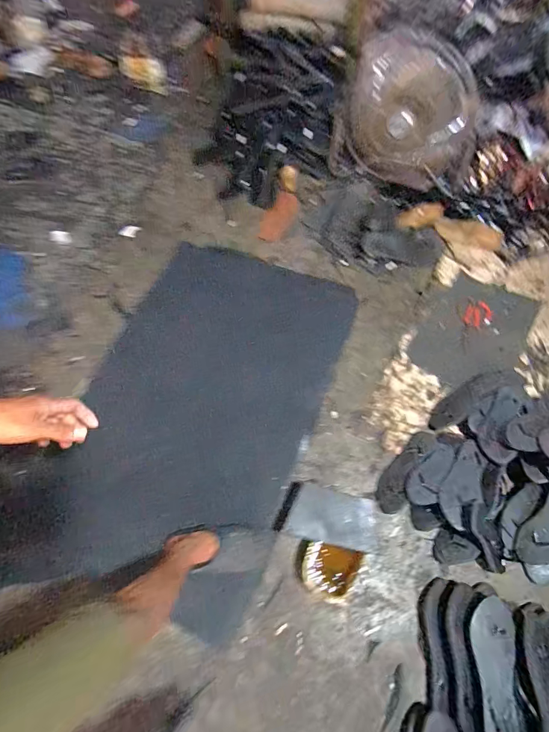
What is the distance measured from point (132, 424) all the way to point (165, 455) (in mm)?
151

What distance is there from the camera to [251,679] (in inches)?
32.97

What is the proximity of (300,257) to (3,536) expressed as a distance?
1.210 m

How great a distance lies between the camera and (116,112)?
66.12 inches

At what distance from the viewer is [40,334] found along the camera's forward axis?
4.182 feet

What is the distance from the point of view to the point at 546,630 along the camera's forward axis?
0.813 m

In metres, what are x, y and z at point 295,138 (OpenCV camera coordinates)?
(0.081, -0.886, 1.455)

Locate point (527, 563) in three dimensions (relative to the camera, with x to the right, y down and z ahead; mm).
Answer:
(581, 454, 862)

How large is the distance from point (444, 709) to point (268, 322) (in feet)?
3.471

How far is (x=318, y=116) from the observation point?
142.5 centimetres

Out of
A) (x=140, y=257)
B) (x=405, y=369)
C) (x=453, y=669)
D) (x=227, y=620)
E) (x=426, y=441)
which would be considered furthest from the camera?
(x=140, y=257)

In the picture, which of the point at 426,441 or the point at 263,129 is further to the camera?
the point at 263,129

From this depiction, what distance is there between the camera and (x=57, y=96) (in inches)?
63.98

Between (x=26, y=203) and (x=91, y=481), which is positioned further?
(x=26, y=203)

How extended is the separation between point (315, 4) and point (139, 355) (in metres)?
1.545

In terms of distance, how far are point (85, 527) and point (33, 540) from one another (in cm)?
12.1

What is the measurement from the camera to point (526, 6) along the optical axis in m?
1.749

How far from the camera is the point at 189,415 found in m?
1.231

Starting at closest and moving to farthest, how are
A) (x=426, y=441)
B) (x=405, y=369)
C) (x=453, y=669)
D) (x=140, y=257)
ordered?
(x=453, y=669)
(x=426, y=441)
(x=405, y=369)
(x=140, y=257)

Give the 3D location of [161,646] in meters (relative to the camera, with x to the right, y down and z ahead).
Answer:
(-0.261, 0.644, 0.861)

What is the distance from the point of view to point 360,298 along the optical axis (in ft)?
4.099

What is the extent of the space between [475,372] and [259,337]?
0.674 meters

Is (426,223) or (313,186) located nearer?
(426,223)
